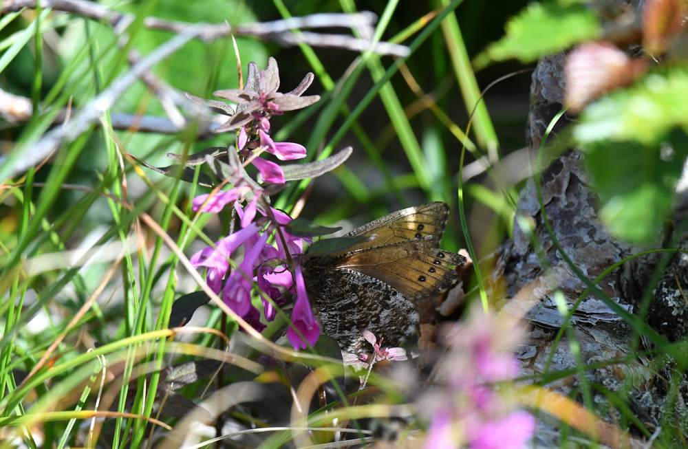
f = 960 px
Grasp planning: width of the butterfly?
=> I'd say 35 mm.
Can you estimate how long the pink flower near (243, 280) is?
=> It's 17 mm long.
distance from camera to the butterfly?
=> Depth: 206 mm.
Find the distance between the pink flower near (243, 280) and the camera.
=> The pink flower near (243, 280) sits about 182 mm away.
